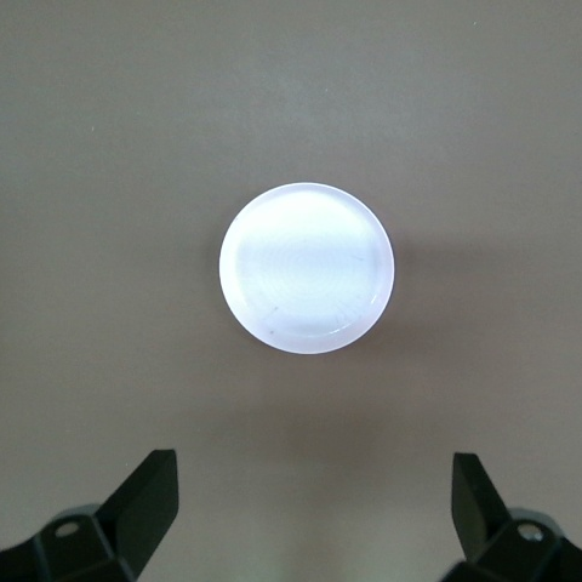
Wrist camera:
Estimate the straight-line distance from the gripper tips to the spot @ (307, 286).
Distance is 0.36 metres.
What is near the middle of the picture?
A shiny round white dish or lid
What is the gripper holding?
The gripper isn't holding anything.
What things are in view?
A round white dish, a plain grey-brown surface, two black gripper fingers
